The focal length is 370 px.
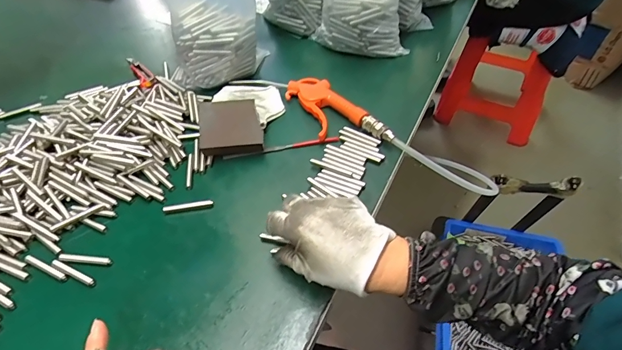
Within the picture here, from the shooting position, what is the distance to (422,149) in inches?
70.59

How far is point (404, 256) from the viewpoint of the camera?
321 mm

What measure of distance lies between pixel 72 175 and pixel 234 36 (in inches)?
11.57

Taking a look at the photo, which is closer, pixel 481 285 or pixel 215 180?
pixel 481 285

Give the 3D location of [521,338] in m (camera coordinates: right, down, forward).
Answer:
(0.185, 0.144, 0.322)

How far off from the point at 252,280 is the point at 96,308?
0.157 meters

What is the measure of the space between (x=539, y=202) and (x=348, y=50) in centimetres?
72.7

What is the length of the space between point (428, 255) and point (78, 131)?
47.4 centimetres

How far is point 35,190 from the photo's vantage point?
0.448 m

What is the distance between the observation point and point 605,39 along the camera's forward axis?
184.9 centimetres

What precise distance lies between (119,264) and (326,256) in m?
0.239

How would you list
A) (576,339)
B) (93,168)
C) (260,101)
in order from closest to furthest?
(576,339), (93,168), (260,101)

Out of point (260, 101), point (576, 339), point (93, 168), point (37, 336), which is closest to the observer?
point (576, 339)

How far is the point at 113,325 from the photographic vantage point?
1.160 feet

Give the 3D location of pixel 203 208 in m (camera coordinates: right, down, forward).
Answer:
(-0.131, 0.041, 0.446)

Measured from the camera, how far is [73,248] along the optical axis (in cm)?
41.5

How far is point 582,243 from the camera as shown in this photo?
1485mm

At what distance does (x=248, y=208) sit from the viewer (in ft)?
1.460

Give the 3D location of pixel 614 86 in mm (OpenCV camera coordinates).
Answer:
(1713, -497, 2069)

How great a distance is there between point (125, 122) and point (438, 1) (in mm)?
668

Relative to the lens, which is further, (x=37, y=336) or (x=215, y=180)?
(x=215, y=180)

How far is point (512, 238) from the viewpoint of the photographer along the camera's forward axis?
41.80 inches

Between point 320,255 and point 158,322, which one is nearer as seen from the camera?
point 320,255
